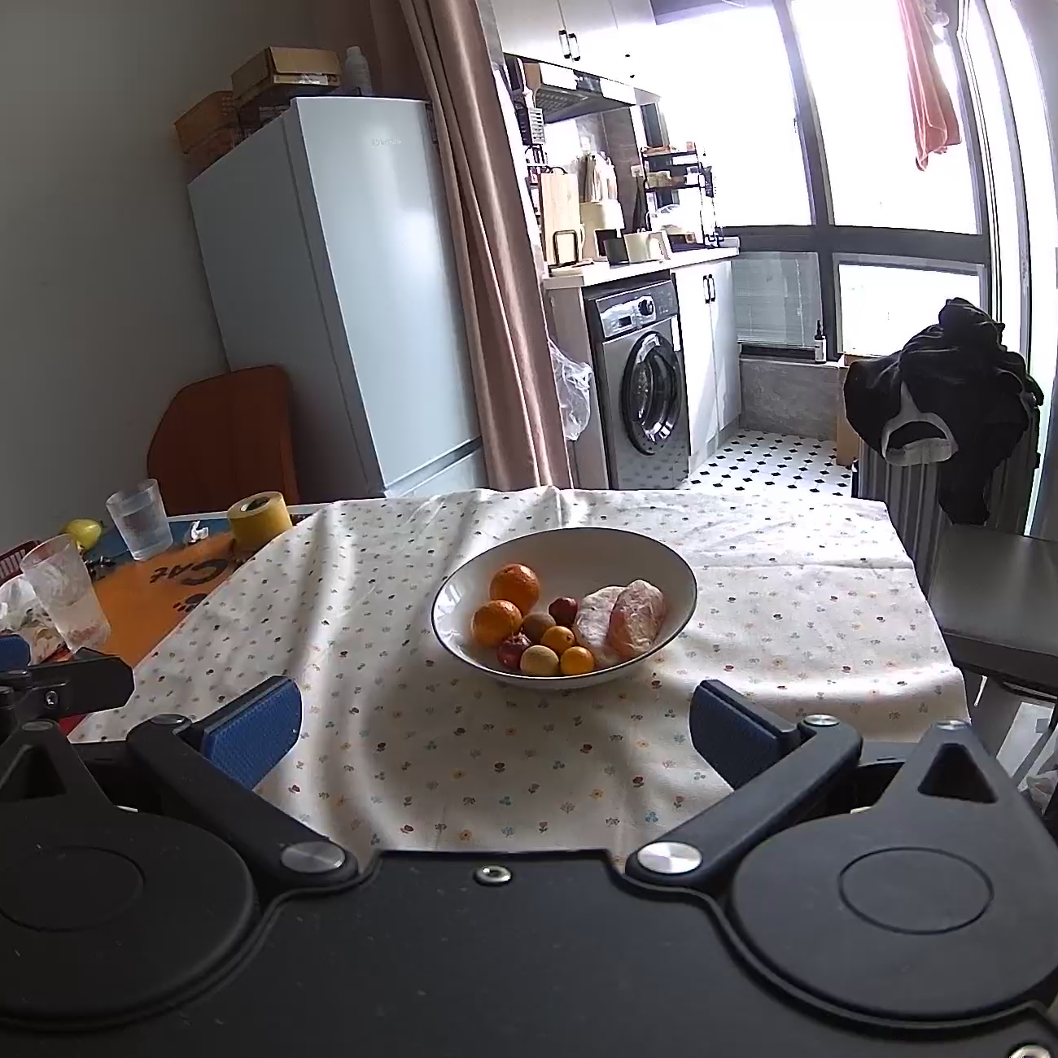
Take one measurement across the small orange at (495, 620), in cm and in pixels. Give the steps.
True size ~ 3.9 cm
Edges: (472, 635), (516, 608)
Size in the image = sqrt((516 - 472)**2 + (635 - 608)**2) = 52 px
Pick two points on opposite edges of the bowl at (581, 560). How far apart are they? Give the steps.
True size ~ 20.3 cm
Edges: (434, 629), (695, 588)
Size in the image = sqrt((695 - 434)**2 + (629 - 588)**2) = 264 px
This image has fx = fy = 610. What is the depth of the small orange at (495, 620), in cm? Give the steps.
Distance = focal length * true size / size in the image = 610 * 3.9 / 52 = 45.8 cm
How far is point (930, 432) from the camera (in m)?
0.991
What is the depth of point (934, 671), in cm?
33.9
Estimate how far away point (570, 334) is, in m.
1.762
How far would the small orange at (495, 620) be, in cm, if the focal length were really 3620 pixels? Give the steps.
Distance = focal length * true size / size in the image = 3620 * 3.9 / 52 = 271.5 cm
